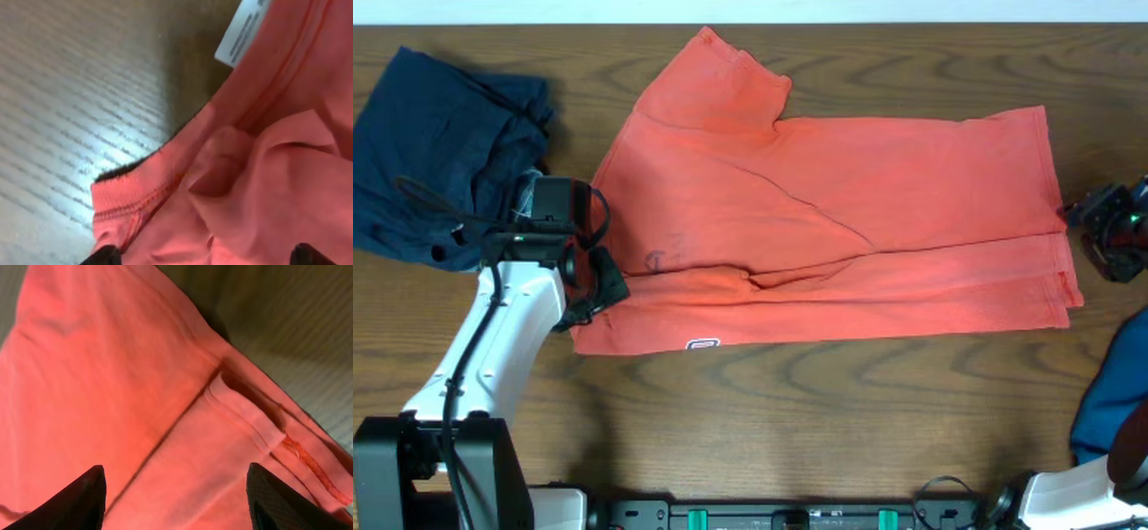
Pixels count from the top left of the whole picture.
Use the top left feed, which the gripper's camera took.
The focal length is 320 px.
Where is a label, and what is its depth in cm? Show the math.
Pixel: (242, 25)
Opposite edges: (232, 19), (256, 31)
Apparent span = √((256 - 232)² + (31 - 19)²) = 27 px
Real span ≈ 1.1 cm
Depth = focal length × real span / apparent span = 320 × 1.1 / 27 = 13.0 cm
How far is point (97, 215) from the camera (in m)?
0.144
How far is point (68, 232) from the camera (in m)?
0.151
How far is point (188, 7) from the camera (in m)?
0.126
